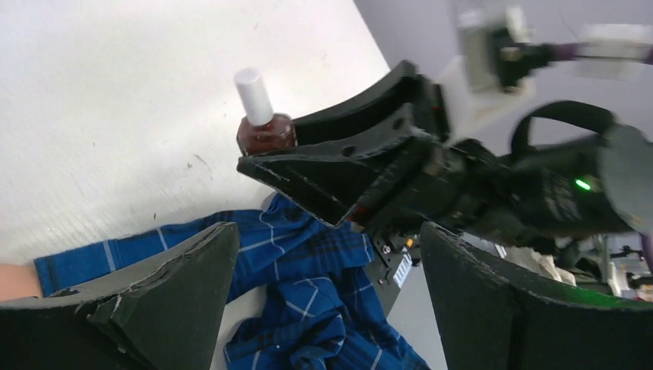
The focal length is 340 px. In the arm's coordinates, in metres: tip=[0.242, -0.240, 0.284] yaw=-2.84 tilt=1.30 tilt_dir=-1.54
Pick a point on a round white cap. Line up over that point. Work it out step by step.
Round white cap: pixel (248, 80)
Where the gripper would land: (145, 265)
Error right in the image ≈ -0.025 m (as if seen from straight overhead; perspective puts the point's pixel right of the landing spot)
Error up in the image ≈ 0.084 m
Image right, in the arm's axes = (cos(yaw), sin(yaw)) = (cos(-2.84), sin(-2.84)) = (-0.955, -0.297)
Image up, in the arm's axes = (-sin(yaw), cos(yaw)) = (0.297, -0.955)
Move = error right × image right + error up × image up = -0.025 × (-0.955, -0.297) + 0.084 × (0.297, -0.955) = (0.049, -0.073) m
Goal = tip + move = (0.242, -0.240) + (0.049, -0.073) = (0.291, -0.313) m
Distance to move = √(0.049² + (-0.073)²) = 0.088 m
Lined up already (within 0.02 m)? 0.088 ≥ 0.02, so no
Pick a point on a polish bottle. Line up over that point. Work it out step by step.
Polish bottle: pixel (266, 130)
Where the gripper would land: (145, 265)
Error right in the image ≈ 0.000 m
Error up in the image ≈ 0.069 m
Image right, in the arm's axes = (cos(yaw), sin(yaw)) = (cos(-2.84), sin(-2.84)) = (-0.955, -0.297)
Image up, in the arm's axes = (-sin(yaw), cos(yaw)) = (0.297, -0.955)
Move = error right × image right + error up × image up = 0.000 × (-0.955, -0.297) + 0.069 × (0.297, -0.955) = (0.020, -0.066) m
Goal = tip + move = (0.242, -0.240) + (0.020, -0.066) = (0.262, -0.306) m
Distance to move = √(0.020² + (-0.066)²) = 0.069 m
Lined up already (within 0.02 m)? 0.069 ≥ 0.02, so no
